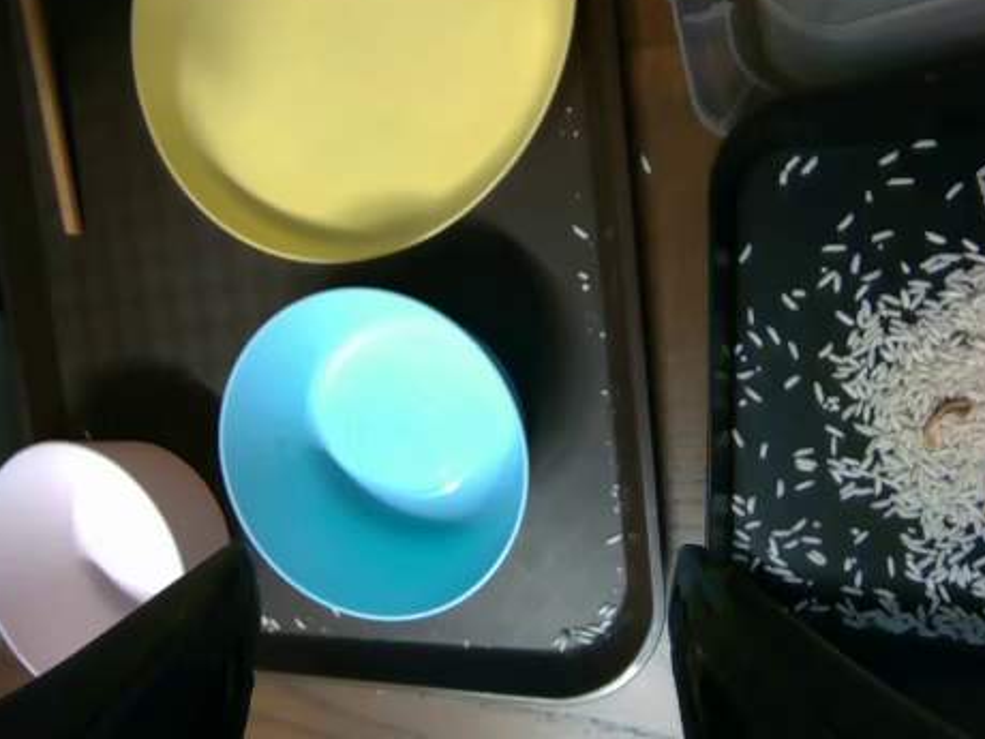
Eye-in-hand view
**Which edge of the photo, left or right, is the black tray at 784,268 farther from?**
Left.

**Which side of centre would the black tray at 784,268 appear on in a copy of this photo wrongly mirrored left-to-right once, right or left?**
Left.

